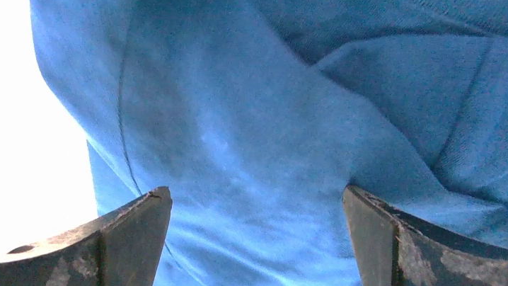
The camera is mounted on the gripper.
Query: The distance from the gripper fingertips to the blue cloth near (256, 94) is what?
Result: 4.7 cm
